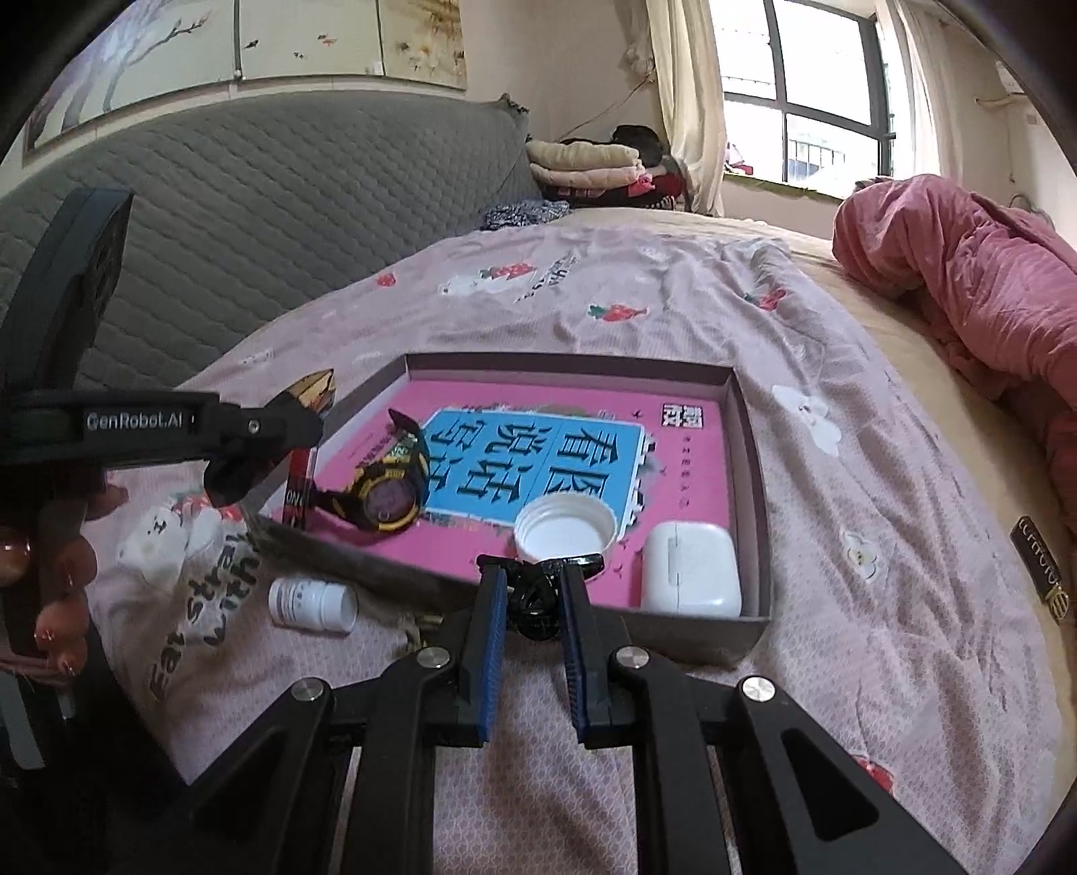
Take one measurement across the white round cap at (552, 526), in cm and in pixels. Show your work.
Physical size ≈ 5.1 cm
Endpoints: (513, 531), (615, 519)
Size in the image = √((615 − 513)² + (531 − 519)²) = 103 px
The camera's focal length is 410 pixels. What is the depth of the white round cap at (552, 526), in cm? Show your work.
Distance = focal length × physical size / size in the image = 410 × 5.1 / 103 = 20.3 cm
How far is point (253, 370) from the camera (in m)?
0.468
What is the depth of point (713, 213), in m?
1.933
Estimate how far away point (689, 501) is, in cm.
22.6
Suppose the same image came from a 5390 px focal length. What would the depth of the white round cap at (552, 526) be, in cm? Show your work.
Distance = focal length × physical size / size in the image = 5390 × 5.1 / 103 = 266.9 cm
